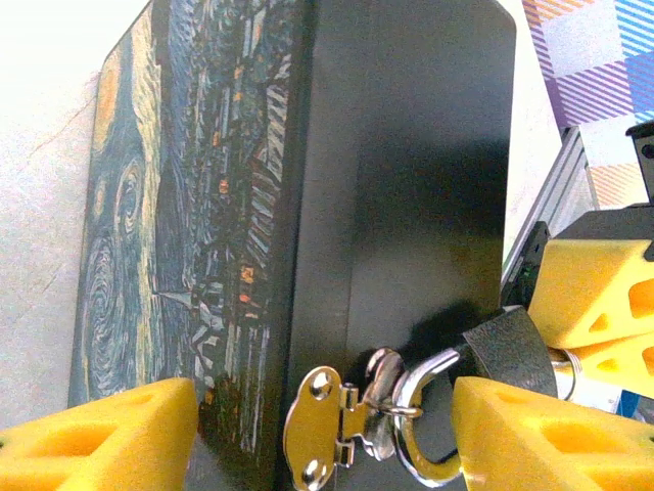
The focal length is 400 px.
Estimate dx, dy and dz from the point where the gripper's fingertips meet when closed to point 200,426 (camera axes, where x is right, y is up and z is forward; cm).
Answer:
(-2.9, -0.7, 0.1)

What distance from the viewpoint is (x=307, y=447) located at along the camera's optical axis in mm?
77

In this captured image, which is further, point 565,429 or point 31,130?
point 31,130

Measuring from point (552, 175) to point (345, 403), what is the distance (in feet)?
2.061

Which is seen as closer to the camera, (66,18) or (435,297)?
(435,297)

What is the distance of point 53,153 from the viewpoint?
0.638ft

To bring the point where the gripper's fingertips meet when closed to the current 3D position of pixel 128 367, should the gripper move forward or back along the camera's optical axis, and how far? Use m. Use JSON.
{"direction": "forward", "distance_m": 0.044}

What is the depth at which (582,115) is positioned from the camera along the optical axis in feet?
2.094

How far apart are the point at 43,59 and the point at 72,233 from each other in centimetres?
8.4

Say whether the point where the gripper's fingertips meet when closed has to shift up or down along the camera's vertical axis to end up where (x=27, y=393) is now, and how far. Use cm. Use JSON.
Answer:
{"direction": "down", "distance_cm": 3.5}

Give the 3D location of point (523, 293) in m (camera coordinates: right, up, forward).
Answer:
(0.258, -0.059, 0.508)

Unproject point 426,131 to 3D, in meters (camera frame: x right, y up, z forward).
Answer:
(0.026, 0.029, 0.100)

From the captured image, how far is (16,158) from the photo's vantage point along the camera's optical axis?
0.608ft

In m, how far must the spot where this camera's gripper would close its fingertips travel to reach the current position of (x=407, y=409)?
0.019

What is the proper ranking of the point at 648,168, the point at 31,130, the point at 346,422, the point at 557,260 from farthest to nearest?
the point at 31,130 → the point at 648,168 → the point at 557,260 → the point at 346,422

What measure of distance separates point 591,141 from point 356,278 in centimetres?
74.6

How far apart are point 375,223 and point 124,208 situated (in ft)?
0.356

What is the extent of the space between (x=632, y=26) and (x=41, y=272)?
2.331 feet

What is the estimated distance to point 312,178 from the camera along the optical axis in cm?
7.6

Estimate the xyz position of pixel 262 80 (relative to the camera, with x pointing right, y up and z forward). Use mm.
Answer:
(-13, 35, 85)

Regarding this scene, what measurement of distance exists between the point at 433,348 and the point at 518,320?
0.027 m

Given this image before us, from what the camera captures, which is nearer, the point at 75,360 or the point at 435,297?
the point at 435,297

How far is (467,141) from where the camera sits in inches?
4.45

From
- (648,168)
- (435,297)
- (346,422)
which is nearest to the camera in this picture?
(346,422)

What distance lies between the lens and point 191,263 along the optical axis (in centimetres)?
10.7

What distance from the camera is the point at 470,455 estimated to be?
0.083m

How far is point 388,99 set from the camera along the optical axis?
91mm
